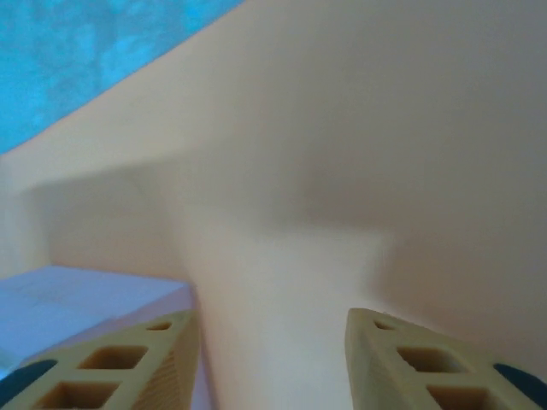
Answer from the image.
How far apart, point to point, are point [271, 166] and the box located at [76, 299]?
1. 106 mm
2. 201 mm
1.

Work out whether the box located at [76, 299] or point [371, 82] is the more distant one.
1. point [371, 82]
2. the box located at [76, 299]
2.

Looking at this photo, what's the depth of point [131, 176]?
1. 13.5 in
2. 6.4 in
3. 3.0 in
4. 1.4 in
2.

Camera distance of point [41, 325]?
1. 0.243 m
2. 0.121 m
2.

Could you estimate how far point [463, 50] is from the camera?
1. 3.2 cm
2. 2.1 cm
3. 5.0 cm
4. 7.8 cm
4.

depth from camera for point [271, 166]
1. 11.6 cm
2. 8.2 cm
1.

